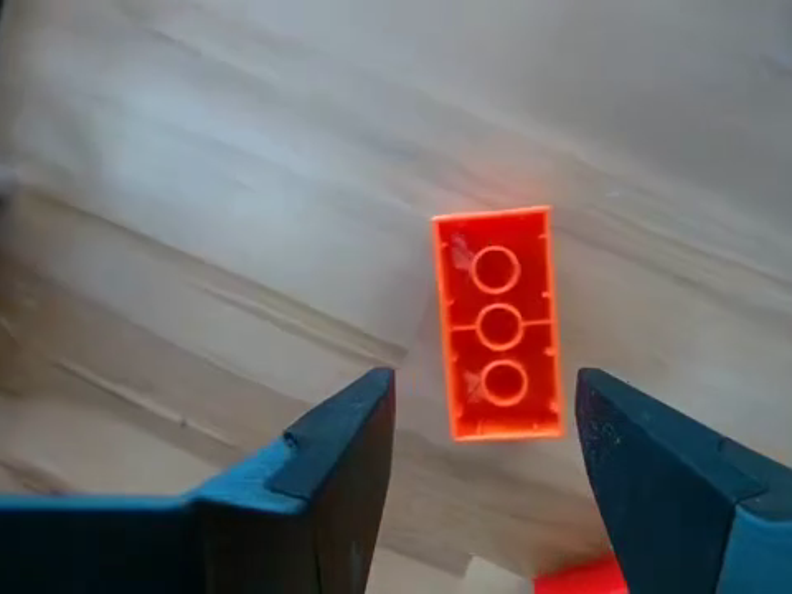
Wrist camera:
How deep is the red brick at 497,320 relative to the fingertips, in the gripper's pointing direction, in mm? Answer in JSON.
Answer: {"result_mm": 47}
